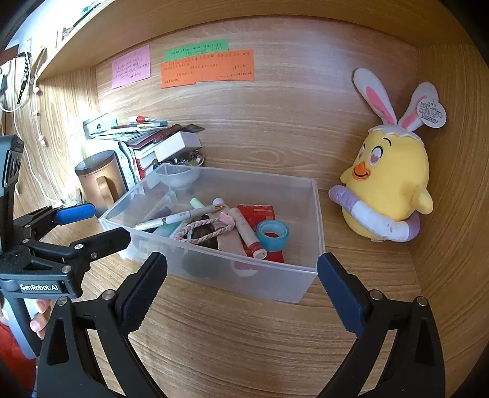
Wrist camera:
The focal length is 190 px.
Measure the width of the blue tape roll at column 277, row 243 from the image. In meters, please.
0.037
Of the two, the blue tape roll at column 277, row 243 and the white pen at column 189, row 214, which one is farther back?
white pen
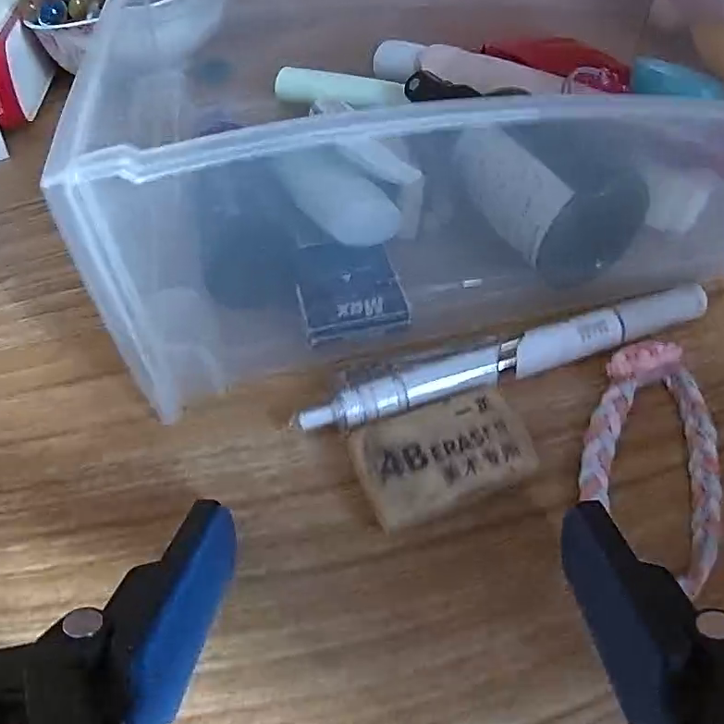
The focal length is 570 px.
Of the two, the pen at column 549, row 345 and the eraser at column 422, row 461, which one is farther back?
pen
